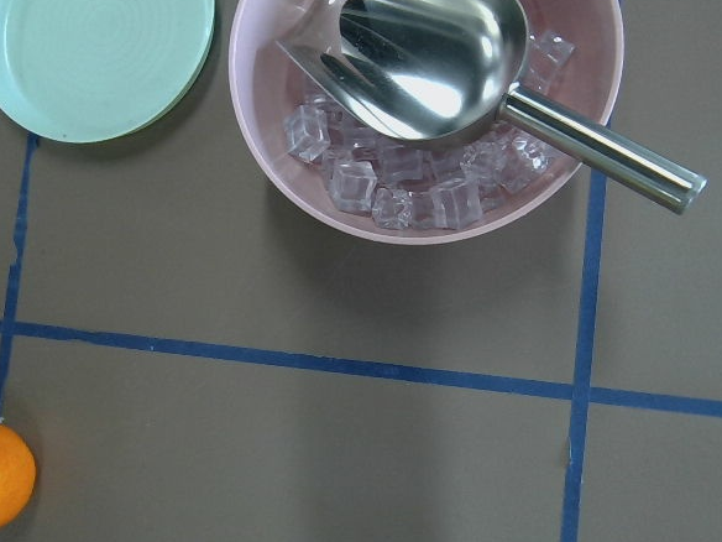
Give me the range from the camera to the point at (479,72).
29.2 cm.
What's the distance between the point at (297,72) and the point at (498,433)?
25.9 cm.
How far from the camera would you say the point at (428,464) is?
37.2 cm.
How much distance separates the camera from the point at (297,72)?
34.8 cm.
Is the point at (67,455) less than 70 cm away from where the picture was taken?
Yep.
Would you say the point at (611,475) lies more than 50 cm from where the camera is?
Nope.
